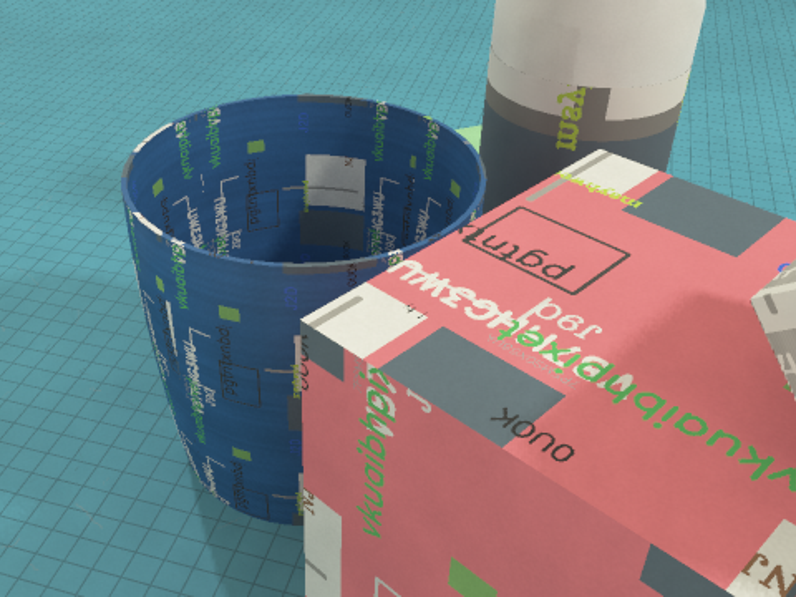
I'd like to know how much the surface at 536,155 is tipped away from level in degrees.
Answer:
about 90 degrees
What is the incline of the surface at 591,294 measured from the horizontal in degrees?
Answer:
about 0 degrees
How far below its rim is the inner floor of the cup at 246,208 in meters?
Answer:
about 0.093 metres
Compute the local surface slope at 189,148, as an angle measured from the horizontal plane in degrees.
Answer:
about 89 degrees
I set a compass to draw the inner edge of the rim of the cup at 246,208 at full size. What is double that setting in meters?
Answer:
about 0.095 metres
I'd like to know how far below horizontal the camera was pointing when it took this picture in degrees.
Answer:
about 36 degrees
